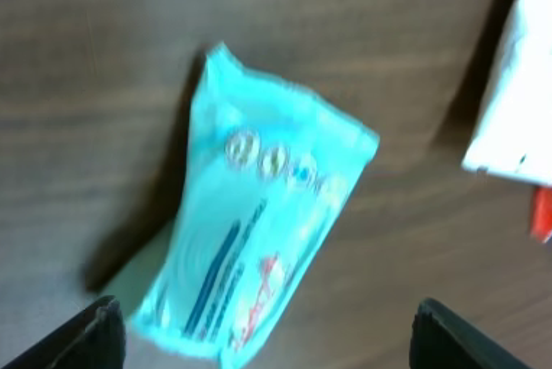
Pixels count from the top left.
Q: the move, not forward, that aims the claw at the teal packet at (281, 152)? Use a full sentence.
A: In the wrist camera view, aligning the jaws with the teal packet takes a move of 0.2 inches to the right and 0.0 inches up.
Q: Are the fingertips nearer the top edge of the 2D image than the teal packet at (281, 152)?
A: No.
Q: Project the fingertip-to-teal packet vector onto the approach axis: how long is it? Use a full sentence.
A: Along the gripper's pointing direction, the teal packet lies ahead of the fingertips by 3.2 inches.
